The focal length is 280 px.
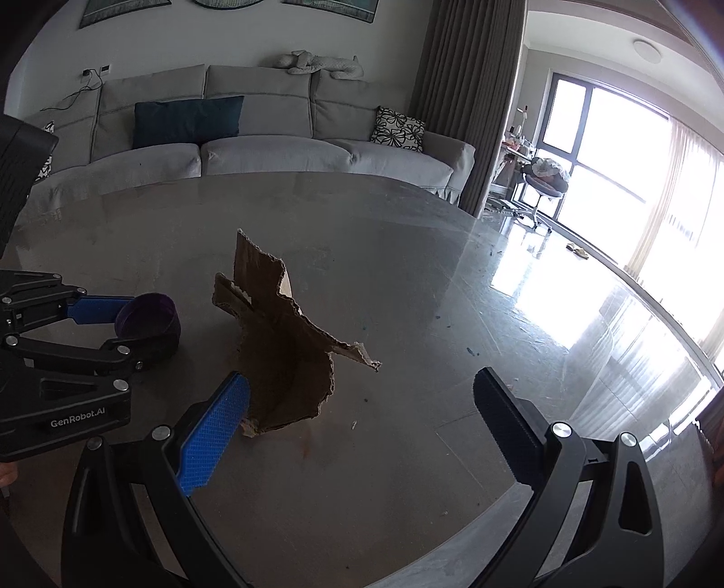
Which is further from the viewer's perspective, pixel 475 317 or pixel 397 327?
pixel 475 317

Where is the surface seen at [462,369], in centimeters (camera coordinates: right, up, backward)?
(7.6, -5.4, -19.5)

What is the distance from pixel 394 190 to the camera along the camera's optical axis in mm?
603

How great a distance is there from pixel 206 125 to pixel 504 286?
1.54 m

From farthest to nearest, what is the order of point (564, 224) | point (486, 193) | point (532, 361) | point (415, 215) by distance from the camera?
1. point (564, 224)
2. point (486, 193)
3. point (415, 215)
4. point (532, 361)

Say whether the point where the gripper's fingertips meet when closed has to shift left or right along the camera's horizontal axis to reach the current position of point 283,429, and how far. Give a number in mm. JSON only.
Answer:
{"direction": "left", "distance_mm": 44}

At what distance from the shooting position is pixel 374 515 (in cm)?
10.4

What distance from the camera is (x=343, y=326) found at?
0.693 feet

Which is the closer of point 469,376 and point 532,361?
point 469,376

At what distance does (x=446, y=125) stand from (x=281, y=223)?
6.994ft

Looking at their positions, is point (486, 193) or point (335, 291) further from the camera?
point (486, 193)

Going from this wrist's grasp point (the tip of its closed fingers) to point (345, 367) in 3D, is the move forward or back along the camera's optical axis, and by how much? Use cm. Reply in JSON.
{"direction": "forward", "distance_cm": 5.0}

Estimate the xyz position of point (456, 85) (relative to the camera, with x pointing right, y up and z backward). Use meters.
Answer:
(0.765, 1.699, -1.642)

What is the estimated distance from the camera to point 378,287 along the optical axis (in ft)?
0.86

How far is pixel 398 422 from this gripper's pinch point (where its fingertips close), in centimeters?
4.8

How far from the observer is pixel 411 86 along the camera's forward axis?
1.94m

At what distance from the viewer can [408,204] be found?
1.707ft

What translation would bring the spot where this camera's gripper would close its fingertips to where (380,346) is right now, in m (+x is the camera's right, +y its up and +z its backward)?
(0.013, 0.001, -0.072)

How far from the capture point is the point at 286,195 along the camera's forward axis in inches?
17.27

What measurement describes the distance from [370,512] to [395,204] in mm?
492

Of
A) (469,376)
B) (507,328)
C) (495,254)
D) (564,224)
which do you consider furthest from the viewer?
(564,224)

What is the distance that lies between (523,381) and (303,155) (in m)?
1.24

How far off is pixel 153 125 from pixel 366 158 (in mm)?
1173

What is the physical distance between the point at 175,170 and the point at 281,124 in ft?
2.81

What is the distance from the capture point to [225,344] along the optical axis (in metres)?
0.17

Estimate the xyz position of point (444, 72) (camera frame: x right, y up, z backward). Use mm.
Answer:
(694, 1884, -1677)

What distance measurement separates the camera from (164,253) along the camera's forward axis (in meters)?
0.24
